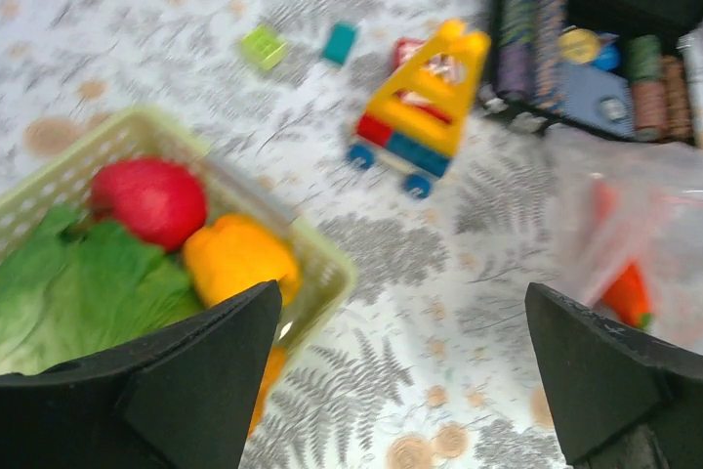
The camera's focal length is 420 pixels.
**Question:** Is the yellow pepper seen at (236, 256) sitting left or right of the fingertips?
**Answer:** Left, judging by the image.

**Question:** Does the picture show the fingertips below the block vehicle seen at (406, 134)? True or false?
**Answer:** True.

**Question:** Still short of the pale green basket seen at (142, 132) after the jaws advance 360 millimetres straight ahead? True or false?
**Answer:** false

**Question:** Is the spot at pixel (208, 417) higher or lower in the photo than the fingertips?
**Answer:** In the photo, the spot at pixel (208, 417) appears lower than the fingertips.

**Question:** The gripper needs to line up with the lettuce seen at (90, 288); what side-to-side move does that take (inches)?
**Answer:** That's 7.4 inches to the left.

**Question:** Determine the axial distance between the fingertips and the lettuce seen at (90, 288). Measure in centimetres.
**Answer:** Around 5.6 centimetres to go.

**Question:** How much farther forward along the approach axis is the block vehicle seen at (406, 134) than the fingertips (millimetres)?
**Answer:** 249 millimetres or so.

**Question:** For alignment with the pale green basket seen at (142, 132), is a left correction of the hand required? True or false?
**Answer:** true

